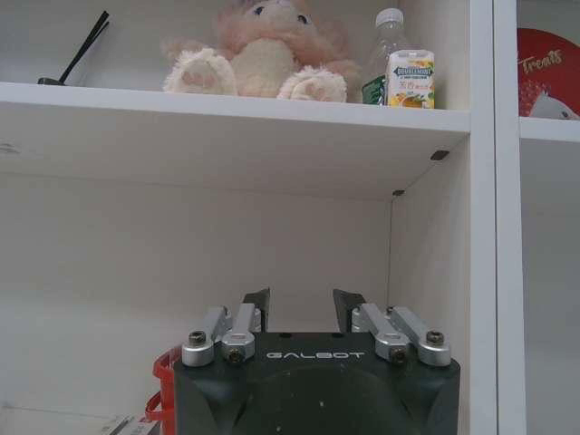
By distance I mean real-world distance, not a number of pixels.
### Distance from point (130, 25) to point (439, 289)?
approx. 59.1 cm

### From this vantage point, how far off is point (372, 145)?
approx. 31.2 cm

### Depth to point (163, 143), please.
approx. 35.2 cm

